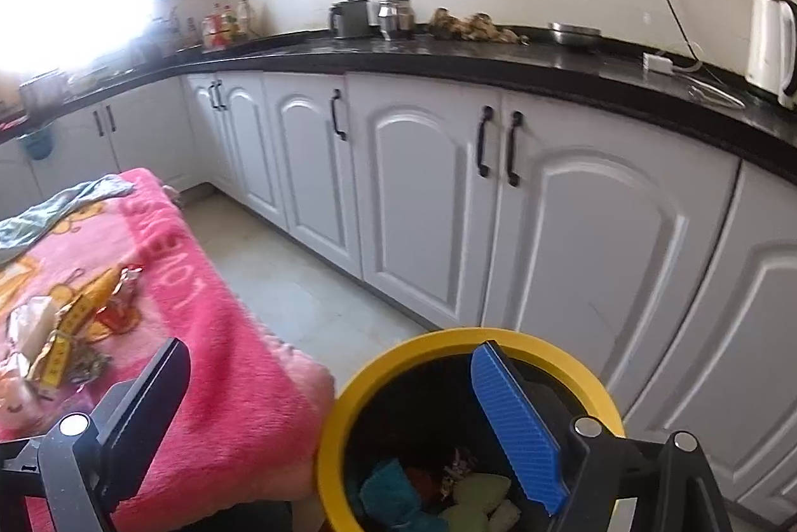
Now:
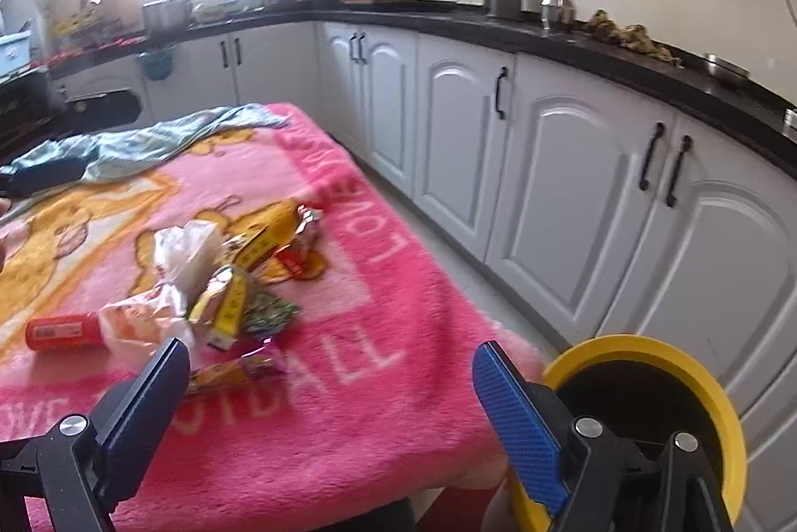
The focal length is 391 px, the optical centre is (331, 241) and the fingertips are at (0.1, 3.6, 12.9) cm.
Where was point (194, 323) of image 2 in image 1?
[29, 380]
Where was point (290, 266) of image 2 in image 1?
[109, 324]
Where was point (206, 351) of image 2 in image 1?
[42, 402]
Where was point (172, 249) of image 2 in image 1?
[19, 324]
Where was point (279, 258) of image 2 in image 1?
[100, 318]
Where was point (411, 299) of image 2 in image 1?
[197, 336]
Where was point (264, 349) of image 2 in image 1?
[77, 395]
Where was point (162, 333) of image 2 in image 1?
[4, 390]
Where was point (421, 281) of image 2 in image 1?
[207, 319]
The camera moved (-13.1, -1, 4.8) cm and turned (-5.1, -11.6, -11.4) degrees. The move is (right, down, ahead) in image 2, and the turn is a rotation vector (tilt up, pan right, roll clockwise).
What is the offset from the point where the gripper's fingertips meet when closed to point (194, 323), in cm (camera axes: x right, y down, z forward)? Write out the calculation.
In image 1: (29, 380)
Lens distortion: too large to triangulate
Depth by eye ≈ 26.6 cm
Right of the camera ≈ -9.8 cm
Down from the camera ≈ 5.9 cm
Offset = (right, down, depth) - fingertips = (-9.8, 5.9, 26.6) - (0.1, 3.6, 12.9) = (-9.9, 2.3, 13.7) cm
If I closed now, would that point be between the fingertips? no
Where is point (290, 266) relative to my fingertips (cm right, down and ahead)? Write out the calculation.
In image 1: (109, 324)
Lens distortion: too large to triangulate
Depth by eye ≈ 36.1 cm
Right of the camera = (x - centre x) * depth / focal length = (290 - 331) * 36.1 / 391 = -3.8 cm
Down from the camera = (y - centre y) * depth / focal length = (266 - 241) * 36.1 / 391 = 2.3 cm
Offset = (right, down, depth) - fingertips = (-3.8, 2.3, 36.1) - (0.1, 3.6, 12.9) = (-3.9, -1.3, 23.2) cm
If I closed now, would that point be between the fingertips? no
